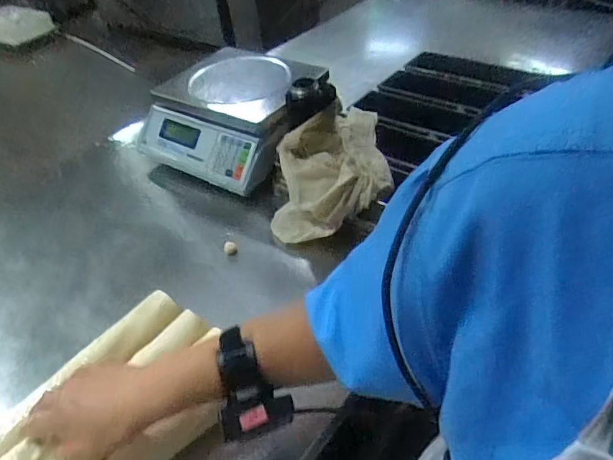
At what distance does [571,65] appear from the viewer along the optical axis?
127.4cm

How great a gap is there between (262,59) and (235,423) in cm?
74.2

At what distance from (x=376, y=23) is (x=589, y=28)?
0.565 m

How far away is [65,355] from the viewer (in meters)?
0.625

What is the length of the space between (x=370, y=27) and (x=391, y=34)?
0.227 ft

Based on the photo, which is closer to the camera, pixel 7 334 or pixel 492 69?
pixel 7 334

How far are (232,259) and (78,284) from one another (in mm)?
249

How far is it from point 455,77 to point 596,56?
59.1 centimetres

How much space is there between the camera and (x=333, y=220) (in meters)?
0.698

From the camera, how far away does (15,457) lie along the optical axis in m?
0.488

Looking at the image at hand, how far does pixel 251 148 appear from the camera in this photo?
32.15 inches

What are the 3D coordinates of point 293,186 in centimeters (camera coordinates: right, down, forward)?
(-1.9, -6.5, 69.3)

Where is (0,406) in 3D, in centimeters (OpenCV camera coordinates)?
(-39.0, 22.6, 59.2)

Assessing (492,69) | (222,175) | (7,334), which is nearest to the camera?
(7,334)

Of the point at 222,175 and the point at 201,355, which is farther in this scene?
the point at 222,175

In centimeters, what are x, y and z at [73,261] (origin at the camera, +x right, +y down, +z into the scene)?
(-39.5, 5.3, 78.7)

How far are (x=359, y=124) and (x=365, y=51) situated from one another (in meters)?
0.756

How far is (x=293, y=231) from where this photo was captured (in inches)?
29.24

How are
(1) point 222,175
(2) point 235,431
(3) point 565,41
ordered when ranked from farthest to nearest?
(3) point 565,41, (1) point 222,175, (2) point 235,431

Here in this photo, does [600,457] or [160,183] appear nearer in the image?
[600,457]

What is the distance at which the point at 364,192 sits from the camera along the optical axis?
0.697 meters

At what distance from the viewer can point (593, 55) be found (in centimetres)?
125.4

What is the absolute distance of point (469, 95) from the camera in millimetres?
915
